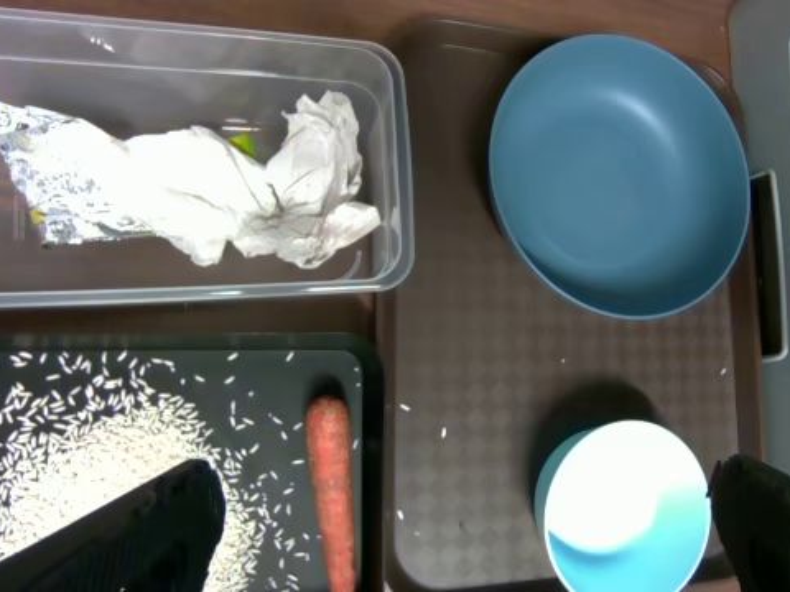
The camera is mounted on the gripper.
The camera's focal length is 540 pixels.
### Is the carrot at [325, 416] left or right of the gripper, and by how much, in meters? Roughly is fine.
Left 0.08 meters.

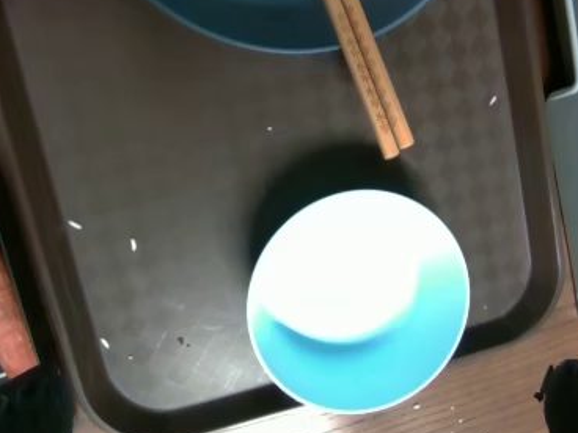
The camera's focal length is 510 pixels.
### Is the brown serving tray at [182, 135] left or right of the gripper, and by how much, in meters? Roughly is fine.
Left 0.07 meters.

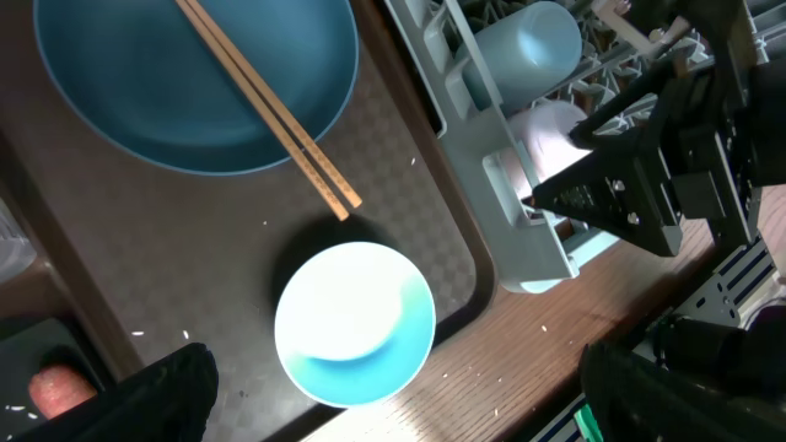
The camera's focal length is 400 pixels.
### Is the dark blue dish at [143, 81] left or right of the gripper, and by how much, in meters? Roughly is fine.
Left 0.19 meters.

